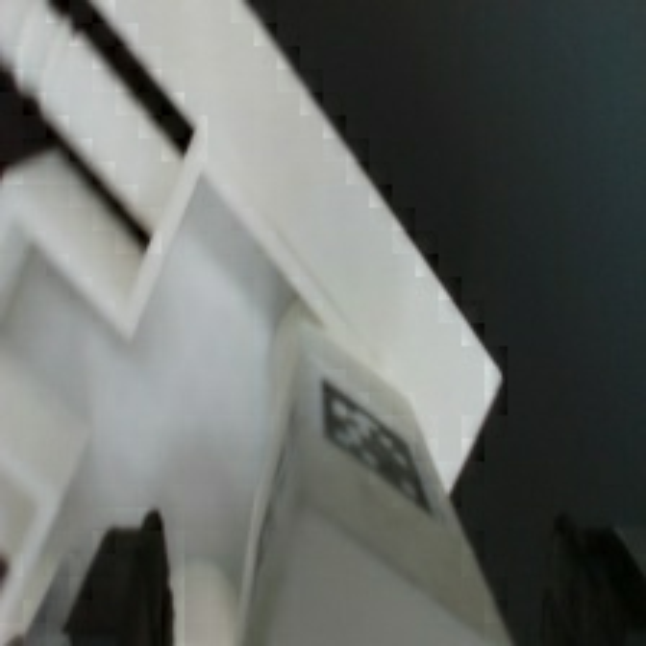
Operator: Camera-to-spot at pixel (304, 142) range?
Robot: 11.1 cm.
Operator: Please identify which of the spot at pixel (555, 338) and the spot at pixel (477, 41) is nearest the camera.
Robot: The spot at pixel (477, 41).
Operator: The spot at pixel (534, 183) or the spot at pixel (183, 105): which one is nearer the camera?
Robot: The spot at pixel (183, 105).
Operator: How far is the spot at pixel (214, 38) from where the picture was taken?
Robot: 10.5 cm.
Operator: Let me check the distance from the spot at pixel (304, 142) to the spot at pixel (289, 338).
Robot: 3.6 cm.
